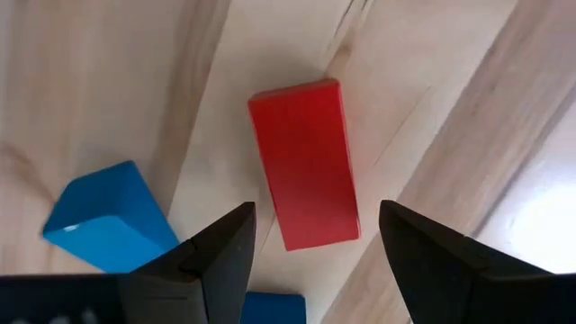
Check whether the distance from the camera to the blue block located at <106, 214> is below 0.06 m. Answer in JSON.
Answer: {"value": false}
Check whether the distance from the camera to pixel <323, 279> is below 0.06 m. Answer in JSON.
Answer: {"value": false}
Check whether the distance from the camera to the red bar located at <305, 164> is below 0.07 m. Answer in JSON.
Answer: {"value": false}
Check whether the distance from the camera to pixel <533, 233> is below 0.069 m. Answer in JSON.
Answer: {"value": false}
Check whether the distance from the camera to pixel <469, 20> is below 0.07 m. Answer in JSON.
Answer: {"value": false}
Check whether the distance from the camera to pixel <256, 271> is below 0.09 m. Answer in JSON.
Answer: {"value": false}
